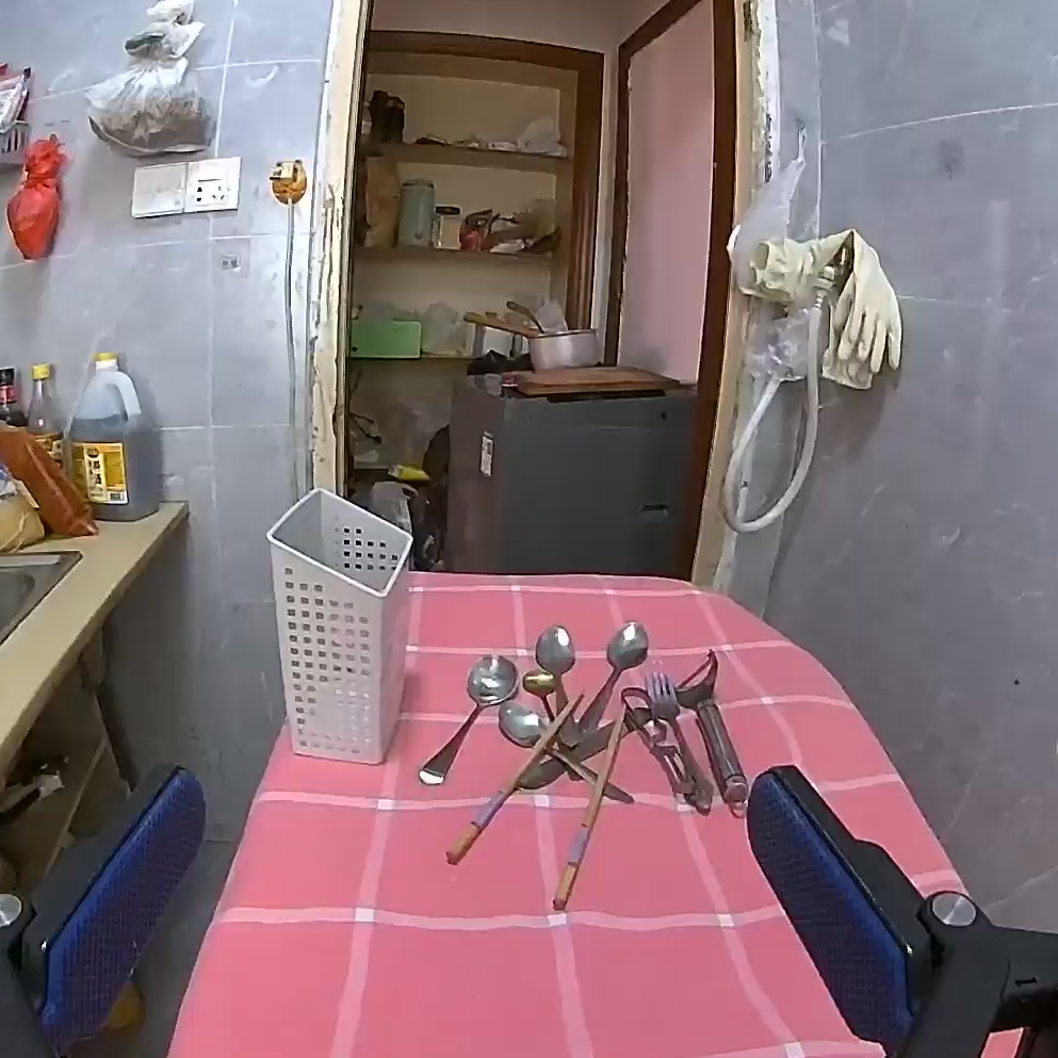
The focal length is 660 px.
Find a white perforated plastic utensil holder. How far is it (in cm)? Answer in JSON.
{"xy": [343, 630], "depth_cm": 41.6}
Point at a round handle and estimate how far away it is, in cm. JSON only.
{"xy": [720, 746], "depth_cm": 46.2}
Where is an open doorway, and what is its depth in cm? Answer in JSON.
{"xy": [539, 266], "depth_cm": 219.6}
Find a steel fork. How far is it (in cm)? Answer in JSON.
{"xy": [663, 695], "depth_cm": 55.2}
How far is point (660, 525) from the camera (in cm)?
157.3
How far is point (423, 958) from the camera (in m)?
0.29
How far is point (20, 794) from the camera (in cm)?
78.3
